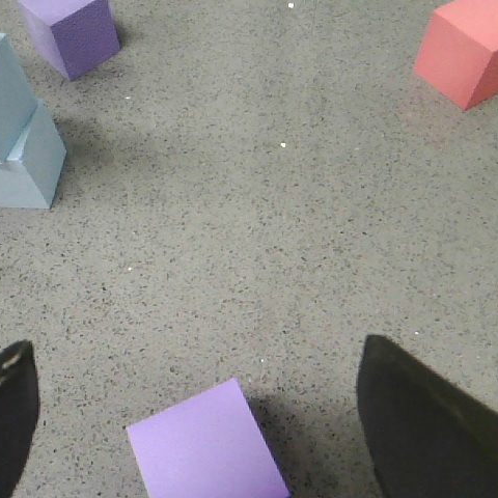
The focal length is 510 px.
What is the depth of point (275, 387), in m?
0.32
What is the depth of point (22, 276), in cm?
37.6
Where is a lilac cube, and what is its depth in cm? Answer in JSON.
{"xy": [206, 441], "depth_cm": 25.1}
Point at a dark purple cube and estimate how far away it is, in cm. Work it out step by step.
Location: (72, 34)
Opposite edges: (34, 43), (113, 19)
Size in pixels = √((113 - 34)² + (43 - 19)²) = 83 px
Physical size ≈ 7.8 cm
Depth = focal length · physical size / size in pixels = 510 · 7.8 / 83 = 47.9 cm
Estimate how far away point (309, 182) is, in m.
0.40
